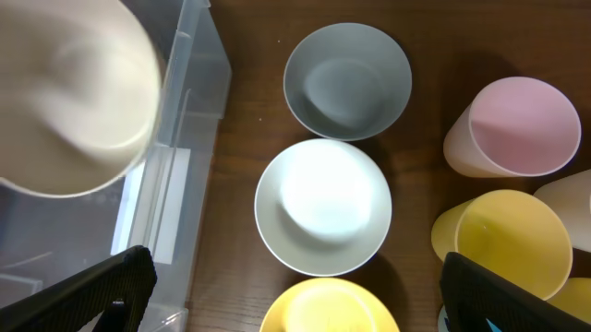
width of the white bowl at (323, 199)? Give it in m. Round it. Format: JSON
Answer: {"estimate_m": 0.12}
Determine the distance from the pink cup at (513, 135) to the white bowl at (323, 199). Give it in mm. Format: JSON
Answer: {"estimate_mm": 186}
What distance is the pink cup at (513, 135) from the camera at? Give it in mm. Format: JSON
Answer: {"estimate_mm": 273}
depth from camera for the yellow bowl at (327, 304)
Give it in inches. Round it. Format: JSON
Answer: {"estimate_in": 11}
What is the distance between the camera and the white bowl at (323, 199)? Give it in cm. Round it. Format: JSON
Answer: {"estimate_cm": 30}
